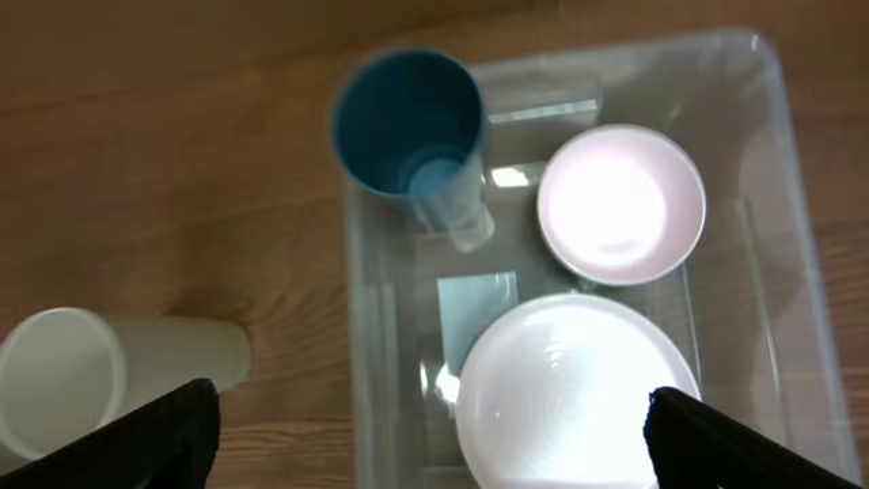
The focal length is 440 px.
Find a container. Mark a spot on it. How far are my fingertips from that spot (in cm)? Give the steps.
Where the fingertips would meet: at (432, 402), depth ≈ 9.5 cm
Container: at (695, 86), depth ≈ 30.1 cm
Ahead = object depth − fingertip depth = 30.1 − 9.5 = 20.6 cm
Right of the fingertips ≈ 17.9 cm
Down from the fingertips ≈ -14.4 cm
Total distance = √(ahead² + right² + down²) = √(20.6² + 17.9² + (-14.4)²) = 30.9 cm
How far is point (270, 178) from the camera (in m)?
0.453
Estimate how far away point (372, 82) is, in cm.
25.7
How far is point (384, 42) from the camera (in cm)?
45.4
